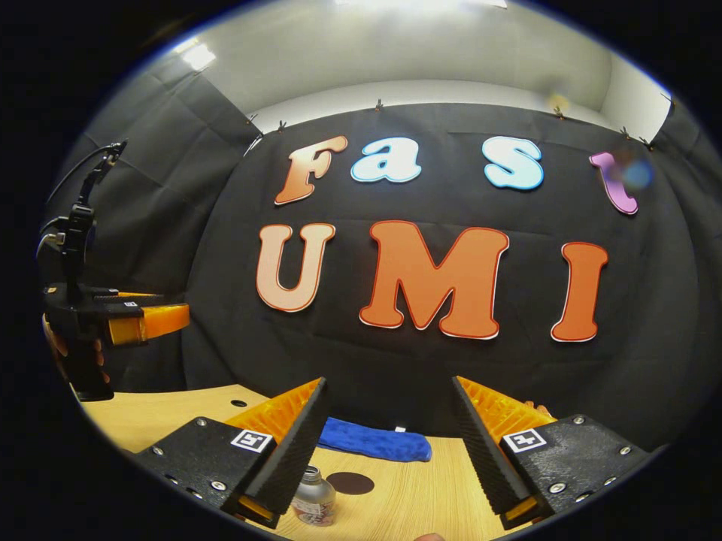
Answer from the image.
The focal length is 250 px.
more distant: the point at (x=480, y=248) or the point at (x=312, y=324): the point at (x=312, y=324)
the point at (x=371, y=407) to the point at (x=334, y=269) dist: 37.6 cm
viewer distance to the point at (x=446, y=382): 42.2 cm
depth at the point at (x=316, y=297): 55.2 cm
